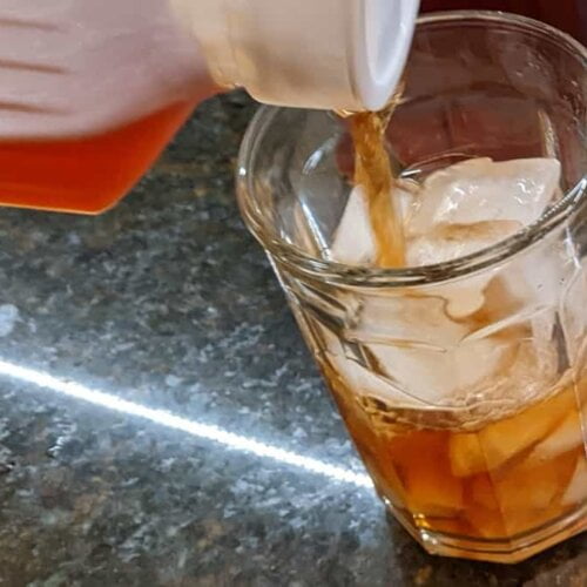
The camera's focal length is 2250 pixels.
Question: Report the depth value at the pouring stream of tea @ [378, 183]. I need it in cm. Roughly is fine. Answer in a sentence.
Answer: The camera sees the pouring stream of tea @ [378, 183] at a depth of 53cm.

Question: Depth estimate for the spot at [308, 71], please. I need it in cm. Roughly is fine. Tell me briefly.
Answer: The spot at [308, 71] appears at a camera distance of 44cm.

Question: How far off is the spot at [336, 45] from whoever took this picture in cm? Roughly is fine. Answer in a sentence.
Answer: The image puts the spot at [336, 45] at a depth of 43cm.

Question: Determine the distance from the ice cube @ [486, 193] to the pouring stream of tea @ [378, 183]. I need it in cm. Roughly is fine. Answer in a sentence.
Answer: The straight-line distance between the ice cube @ [486, 193] and the pouring stream of tea @ [378, 183] is 3cm.

